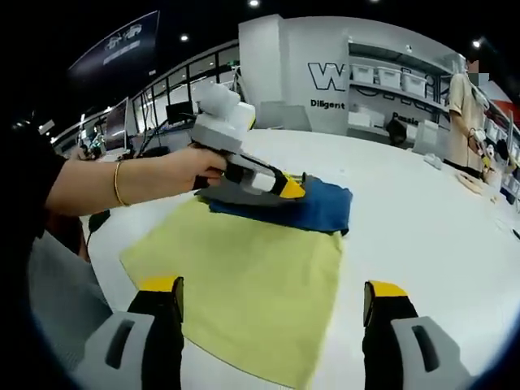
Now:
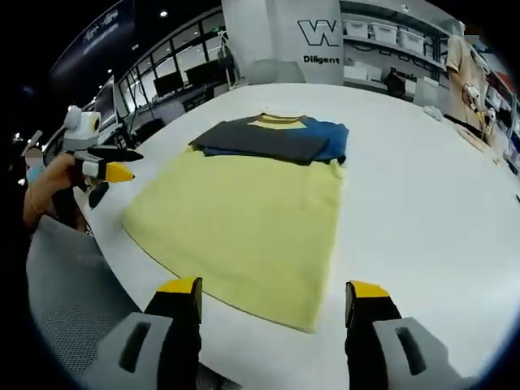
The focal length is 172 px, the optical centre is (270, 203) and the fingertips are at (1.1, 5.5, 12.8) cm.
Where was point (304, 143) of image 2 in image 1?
[309, 211]
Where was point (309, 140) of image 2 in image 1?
[314, 208]
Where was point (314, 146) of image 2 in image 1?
[319, 215]
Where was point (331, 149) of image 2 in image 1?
[335, 220]
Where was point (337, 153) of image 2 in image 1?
[341, 225]
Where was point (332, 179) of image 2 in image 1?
[334, 252]
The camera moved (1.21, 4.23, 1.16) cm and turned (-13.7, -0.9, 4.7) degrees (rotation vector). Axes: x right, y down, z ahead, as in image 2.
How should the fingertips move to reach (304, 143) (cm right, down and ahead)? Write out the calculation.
Match in image 1: (309, 211)
Lens distortion: too large to triangulate
Depth ~ 30.1 cm
Right of the camera ~ 6.4 cm
Down from the camera ~ -11.2 cm
Offset = (right, down, depth) - fingertips = (6.4, -11.2, 30.1) - (1.1, 5.5, 12.8) = (5.3, -16.7, 17.3) cm
Between the fingers? no
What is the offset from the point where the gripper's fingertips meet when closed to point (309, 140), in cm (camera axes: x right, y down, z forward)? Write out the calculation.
Match in image 1: (314, 208)
Lens distortion: too large to triangulate
Depth ~ 30.4 cm
Right of the camera ~ 7.4 cm
Down from the camera ~ -11.9 cm
Offset = (right, down, depth) - fingertips = (7.4, -11.9, 30.4) - (1.1, 5.5, 12.8) = (6.3, -17.4, 17.6) cm
Between the fingers? no
